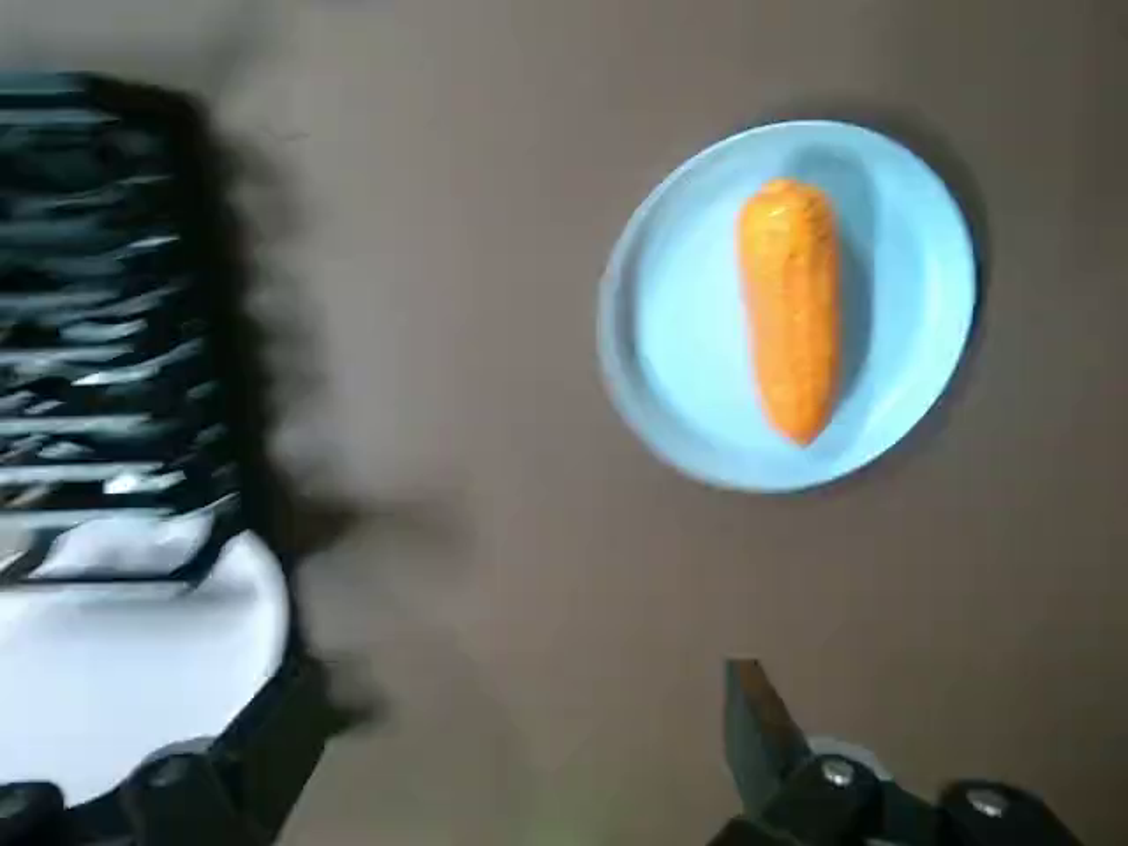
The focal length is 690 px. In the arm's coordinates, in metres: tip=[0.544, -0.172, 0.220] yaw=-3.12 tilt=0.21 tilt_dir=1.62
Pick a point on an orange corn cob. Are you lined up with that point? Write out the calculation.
Orange corn cob: pixel (785, 230)
Spot straight below the gripper: (548, 392)
Offset right in the picture ≈ 0.108 m
Offset up in the picture ≈ 0.087 m
Picture right, in the arm's axes = (cos(yaw), sin(yaw)) = (cos(-3.12), sin(-3.12)) = (-1.000, -0.022)
Picture up, in the arm's axes = (-sin(yaw), cos(yaw)) = (0.022, -1.000)
Move = offset right · picture right + offset up · picture up = 0.108 · (-1.000, -0.022) + 0.087 · (0.022, -1.000) = (-0.106, -0.089) m
Goal = tip + move = (0.544, -0.172) + (-0.106, -0.089) = (0.438, -0.261) m
Distance to move = √((-0.106)² + (-0.089)²) = 0.138 m
Lined up (within 0.02 m)? 0.138 ≥ 0.02, so no
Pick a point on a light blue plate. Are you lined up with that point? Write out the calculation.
Light blue plate: pixel (675, 356)
Spot straight below the gripper: (548, 392)
Offset right in the picture ≈ 0.068 m
Offset up in the picture ≈ 0.020 m
Picture right, in the arm's axes = (cos(yaw), sin(yaw)) = (cos(-3.12), sin(-3.12)) = (-1.000, -0.022)
Picture up, in the arm's axes = (-sin(yaw), cos(yaw)) = (0.022, -1.000)
Move = offset right · picture right + offset up · picture up = 0.068 · (-1.000, -0.022) + 0.020 · (0.022, -1.000) = (-0.068, -0.021) m
Goal = tip + move = (0.544, -0.172) + (-0.068, -0.021) = (0.476, -0.193) m
Distance to move = √((-0.068)² + (-0.021)²) = 0.071 m
Lined up (within 0.02 m)? 0.071 ≥ 0.02, so no
